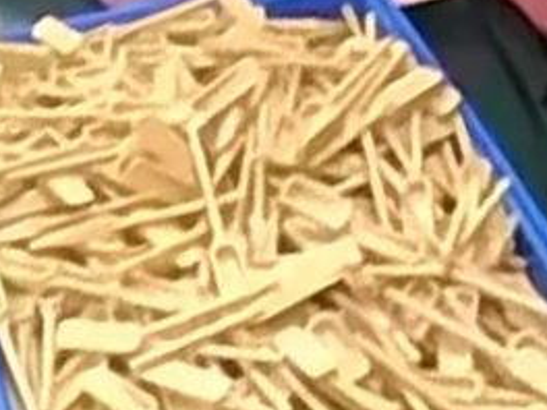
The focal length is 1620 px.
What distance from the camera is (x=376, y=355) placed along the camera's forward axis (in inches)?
23.87

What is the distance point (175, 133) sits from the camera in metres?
0.67

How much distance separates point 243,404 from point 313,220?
90 mm

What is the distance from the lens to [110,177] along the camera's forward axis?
66.9 cm

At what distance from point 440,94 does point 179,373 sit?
18.8 cm

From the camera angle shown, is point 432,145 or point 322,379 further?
point 432,145

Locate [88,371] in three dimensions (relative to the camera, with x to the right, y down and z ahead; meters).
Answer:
(-0.071, 0.064, 0.617)

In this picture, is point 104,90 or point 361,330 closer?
point 361,330

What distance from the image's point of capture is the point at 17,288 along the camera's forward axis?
2.115 feet

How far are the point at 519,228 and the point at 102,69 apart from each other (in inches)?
7.82

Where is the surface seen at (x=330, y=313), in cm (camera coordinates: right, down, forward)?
(2.2, 4.2, 62.8)

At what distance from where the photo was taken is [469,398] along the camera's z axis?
610mm

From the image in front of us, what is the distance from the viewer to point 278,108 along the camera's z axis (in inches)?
27.30

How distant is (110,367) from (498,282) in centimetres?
15.3

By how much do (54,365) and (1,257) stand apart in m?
0.06

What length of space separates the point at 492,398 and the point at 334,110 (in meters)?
0.15

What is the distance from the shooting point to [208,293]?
25.24 inches

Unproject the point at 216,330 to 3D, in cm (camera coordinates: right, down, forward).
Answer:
(-2.2, 4.8, 61.8)

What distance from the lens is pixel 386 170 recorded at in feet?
2.25

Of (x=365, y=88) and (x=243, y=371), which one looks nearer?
(x=243, y=371)

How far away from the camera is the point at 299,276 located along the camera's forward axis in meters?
0.63
